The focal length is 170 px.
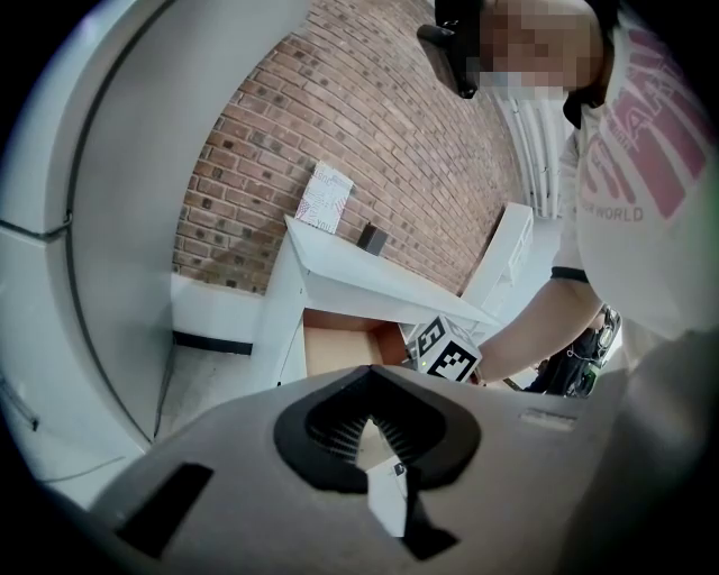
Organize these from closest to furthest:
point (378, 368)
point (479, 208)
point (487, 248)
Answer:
point (378, 368), point (479, 208), point (487, 248)

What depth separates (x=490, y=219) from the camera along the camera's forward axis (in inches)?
56.91

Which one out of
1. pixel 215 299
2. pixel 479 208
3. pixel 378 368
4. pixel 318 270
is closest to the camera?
pixel 378 368

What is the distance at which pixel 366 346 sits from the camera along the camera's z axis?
492mm

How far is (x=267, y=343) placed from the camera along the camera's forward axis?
1.403 feet

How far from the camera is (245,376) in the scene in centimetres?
66.8

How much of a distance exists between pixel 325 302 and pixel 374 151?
788mm

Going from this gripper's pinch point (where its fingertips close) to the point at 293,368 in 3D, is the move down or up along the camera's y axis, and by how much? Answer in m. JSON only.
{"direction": "down", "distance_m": 0.084}

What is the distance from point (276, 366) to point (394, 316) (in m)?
0.274

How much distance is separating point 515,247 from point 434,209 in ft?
3.429

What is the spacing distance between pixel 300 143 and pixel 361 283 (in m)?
0.687

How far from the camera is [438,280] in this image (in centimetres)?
142.5

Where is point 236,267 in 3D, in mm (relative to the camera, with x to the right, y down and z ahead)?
(-548, -82, 625)

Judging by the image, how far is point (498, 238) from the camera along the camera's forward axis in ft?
4.761

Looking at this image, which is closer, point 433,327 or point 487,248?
point 433,327

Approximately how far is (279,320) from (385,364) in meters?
0.324

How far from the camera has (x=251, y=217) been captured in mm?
573

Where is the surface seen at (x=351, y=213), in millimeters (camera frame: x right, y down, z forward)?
(-67, -351, 779)

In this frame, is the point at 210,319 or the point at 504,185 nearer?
the point at 210,319

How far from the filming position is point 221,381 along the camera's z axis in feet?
1.913

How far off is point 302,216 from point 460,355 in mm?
638

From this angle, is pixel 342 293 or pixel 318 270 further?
pixel 342 293

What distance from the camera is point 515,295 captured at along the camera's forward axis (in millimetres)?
2023

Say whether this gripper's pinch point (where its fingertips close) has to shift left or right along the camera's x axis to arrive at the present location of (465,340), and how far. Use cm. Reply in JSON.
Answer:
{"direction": "right", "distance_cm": 12.2}

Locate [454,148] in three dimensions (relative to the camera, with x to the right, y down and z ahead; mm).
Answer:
(588, -914, 867)

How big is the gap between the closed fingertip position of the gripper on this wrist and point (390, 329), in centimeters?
40.0

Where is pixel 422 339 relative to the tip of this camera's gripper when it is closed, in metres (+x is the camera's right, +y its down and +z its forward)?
(0.080, 0.027, 0.136)
